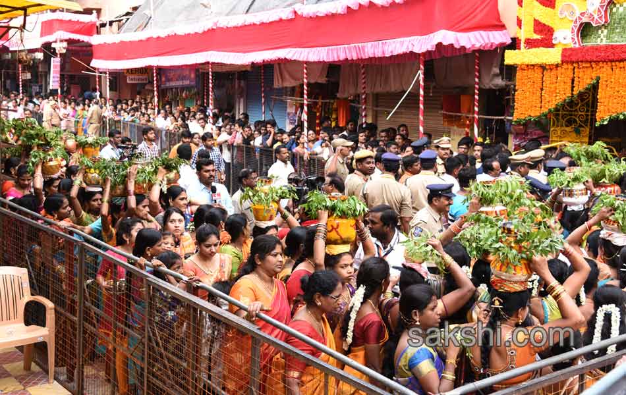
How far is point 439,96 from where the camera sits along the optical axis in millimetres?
16031

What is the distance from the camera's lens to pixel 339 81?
60.3ft

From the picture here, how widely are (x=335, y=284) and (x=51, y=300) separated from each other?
3.21 meters

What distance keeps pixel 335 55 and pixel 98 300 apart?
9199 millimetres

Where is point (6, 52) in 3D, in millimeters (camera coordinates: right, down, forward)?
(-14854, -7004, 36562)

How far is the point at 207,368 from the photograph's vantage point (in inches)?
175

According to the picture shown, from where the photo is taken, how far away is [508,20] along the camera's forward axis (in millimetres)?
11766

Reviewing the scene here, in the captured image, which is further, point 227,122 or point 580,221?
point 227,122

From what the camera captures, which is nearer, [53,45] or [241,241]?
[241,241]

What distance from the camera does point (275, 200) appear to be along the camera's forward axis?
22.4ft

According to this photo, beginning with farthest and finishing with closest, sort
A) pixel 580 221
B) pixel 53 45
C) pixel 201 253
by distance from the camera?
pixel 53 45 → pixel 580 221 → pixel 201 253

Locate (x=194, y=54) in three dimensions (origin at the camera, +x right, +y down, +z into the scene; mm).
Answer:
(-2988, -3601, 18969)

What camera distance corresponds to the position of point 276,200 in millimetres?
6836

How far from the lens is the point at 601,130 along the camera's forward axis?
12.4 metres

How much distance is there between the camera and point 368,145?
41.4 ft

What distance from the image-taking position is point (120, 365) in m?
5.38

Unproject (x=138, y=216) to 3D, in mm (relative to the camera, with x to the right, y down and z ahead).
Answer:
(-1767, 196, 7625)

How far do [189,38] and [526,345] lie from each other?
16.4m

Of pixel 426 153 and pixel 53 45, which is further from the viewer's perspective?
pixel 53 45

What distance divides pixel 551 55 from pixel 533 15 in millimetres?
670

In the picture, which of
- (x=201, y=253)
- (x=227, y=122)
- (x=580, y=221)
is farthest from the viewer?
(x=227, y=122)

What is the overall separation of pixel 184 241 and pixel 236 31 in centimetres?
1141

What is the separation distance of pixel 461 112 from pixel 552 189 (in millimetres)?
7235
